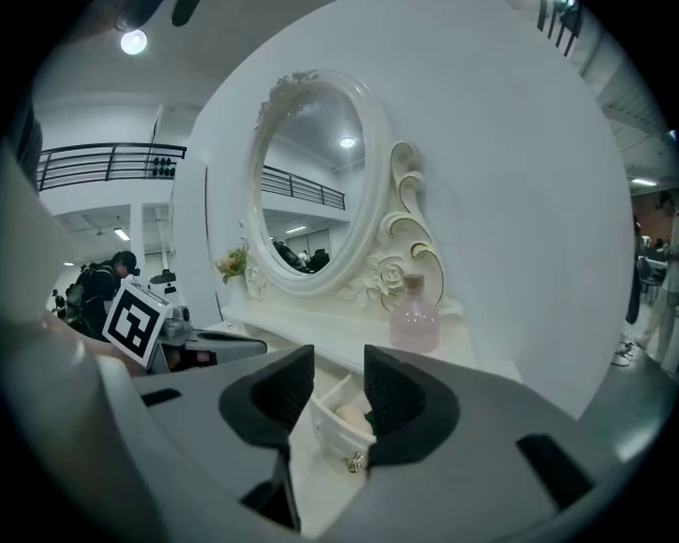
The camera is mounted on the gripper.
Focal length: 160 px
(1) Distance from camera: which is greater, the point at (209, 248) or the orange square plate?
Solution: I can't see the orange square plate here.
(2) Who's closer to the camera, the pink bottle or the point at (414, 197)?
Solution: The pink bottle.
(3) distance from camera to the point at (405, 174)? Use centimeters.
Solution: ~23.1cm.
